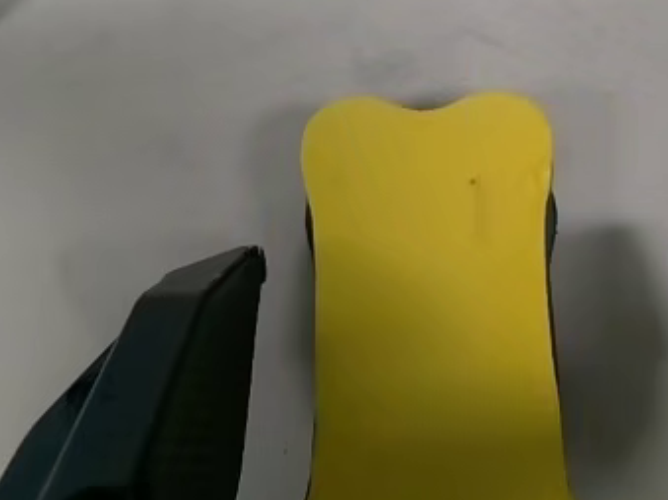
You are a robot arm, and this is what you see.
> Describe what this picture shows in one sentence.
A yellow object with rounded corners and a notch in its top edge lies on a plain grey surface, with a dark gripper finger to its left.
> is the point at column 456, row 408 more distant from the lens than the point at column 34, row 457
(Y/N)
Y
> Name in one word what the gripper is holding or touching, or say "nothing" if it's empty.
Nothing
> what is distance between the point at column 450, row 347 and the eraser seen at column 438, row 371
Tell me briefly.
Just about 0.3 centimetres.
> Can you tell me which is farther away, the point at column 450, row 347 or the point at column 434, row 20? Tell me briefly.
That would be the point at column 434, row 20.
